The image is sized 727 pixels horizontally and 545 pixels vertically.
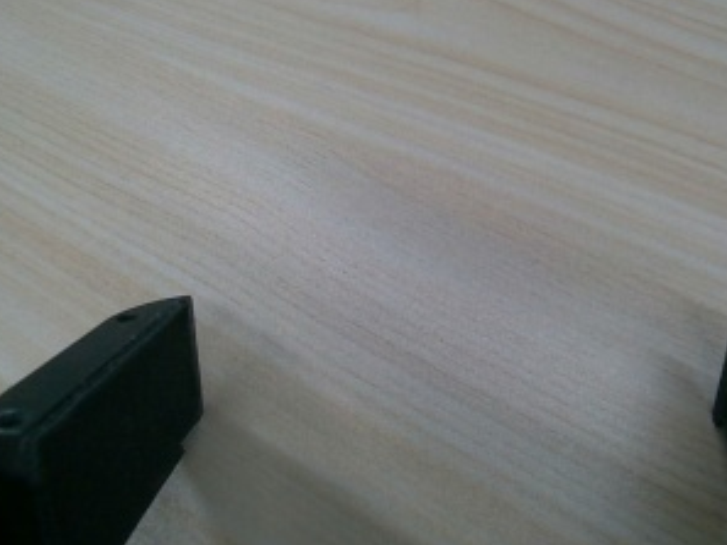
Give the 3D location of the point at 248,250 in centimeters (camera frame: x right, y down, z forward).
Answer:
(-3.1, -0.6, 15.0)

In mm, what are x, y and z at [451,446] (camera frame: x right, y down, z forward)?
(21, 41, 123)

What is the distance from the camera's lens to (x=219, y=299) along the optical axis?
14.5 cm

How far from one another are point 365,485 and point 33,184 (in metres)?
0.134

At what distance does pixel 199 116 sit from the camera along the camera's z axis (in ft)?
0.565

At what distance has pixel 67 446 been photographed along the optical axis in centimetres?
6.5

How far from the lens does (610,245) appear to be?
13.9 cm

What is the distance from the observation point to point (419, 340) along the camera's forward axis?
0.439 feet

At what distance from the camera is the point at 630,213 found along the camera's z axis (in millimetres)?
143

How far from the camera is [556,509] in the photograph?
11.5cm

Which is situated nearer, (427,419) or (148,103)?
(427,419)

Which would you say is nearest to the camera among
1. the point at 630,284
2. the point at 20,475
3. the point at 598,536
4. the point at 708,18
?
the point at 20,475

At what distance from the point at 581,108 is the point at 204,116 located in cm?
11.8

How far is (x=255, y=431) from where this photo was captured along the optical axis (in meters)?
0.129

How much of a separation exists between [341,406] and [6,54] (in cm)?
17.3

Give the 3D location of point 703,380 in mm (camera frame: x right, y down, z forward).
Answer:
(83, 26, 122)

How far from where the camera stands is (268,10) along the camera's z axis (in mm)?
190

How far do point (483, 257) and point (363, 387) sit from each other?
47 millimetres

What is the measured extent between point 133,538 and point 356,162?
10.8cm

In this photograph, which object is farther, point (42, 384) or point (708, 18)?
point (708, 18)

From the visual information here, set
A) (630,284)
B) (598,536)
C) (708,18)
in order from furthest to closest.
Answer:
1. (708,18)
2. (630,284)
3. (598,536)

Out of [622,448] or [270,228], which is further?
[270,228]

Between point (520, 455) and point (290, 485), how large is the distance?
0.175 ft
